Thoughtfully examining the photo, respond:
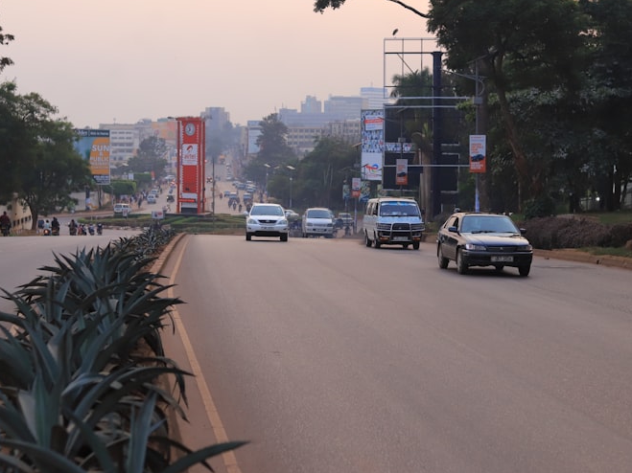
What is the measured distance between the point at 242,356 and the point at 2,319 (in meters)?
3.85

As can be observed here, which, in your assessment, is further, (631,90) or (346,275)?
(631,90)

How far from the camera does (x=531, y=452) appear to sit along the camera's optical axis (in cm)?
731

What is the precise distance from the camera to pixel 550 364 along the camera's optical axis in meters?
11.2

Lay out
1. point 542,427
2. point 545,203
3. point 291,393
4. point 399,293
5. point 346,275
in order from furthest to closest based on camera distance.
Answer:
point 545,203, point 346,275, point 399,293, point 291,393, point 542,427

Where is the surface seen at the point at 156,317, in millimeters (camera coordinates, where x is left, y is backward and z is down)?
(1288, -8385, 655)

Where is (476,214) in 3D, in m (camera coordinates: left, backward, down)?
(-4.12, -26.59, -0.56)

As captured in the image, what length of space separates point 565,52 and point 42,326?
42997mm

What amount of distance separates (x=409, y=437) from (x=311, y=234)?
58.9 m

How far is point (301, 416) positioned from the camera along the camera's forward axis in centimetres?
855

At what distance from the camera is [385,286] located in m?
21.0

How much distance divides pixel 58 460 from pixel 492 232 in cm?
2223

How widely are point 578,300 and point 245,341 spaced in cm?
782

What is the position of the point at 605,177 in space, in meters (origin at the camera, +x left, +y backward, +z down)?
(-16.03, -57.10, -3.27)

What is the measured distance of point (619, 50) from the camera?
5430 centimetres

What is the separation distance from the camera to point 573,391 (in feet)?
31.6

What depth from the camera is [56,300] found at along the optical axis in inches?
346

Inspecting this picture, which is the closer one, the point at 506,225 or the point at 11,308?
the point at 11,308

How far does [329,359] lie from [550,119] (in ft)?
151

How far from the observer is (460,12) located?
4533cm

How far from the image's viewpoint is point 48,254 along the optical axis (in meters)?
31.2

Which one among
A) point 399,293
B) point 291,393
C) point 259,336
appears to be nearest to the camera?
point 291,393

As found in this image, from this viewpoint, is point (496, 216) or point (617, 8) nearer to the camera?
point (496, 216)
